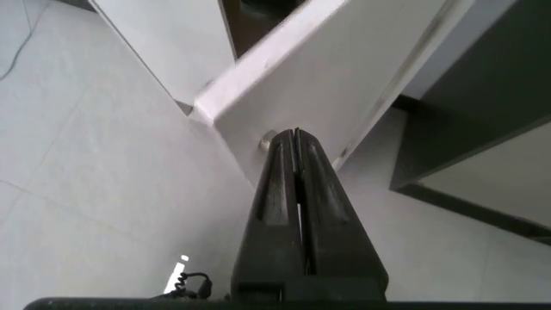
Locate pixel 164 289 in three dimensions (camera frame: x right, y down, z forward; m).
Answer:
(-0.351, 0.440, 0.889)

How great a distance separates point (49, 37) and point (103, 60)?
302mm

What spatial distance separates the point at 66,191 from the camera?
99.0 cm

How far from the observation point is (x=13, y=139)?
1.047 meters

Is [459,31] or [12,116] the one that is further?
[12,116]

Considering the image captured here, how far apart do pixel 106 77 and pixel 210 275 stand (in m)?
0.844

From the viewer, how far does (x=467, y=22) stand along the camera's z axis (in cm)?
62.4

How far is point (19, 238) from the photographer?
98.2 cm

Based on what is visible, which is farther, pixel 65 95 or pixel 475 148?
pixel 65 95

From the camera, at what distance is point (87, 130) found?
3.346 feet

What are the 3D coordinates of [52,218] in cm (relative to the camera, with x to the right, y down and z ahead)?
(-78.6, 23.5, 98.5)

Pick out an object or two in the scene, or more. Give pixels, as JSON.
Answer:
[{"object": "door", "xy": [344, 70]}]

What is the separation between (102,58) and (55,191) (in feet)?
1.780

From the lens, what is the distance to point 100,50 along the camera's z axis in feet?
3.677

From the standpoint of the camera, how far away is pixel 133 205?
954 mm

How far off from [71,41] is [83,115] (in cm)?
36.2

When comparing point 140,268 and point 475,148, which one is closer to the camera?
point 475,148

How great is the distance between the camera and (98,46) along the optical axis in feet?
3.682
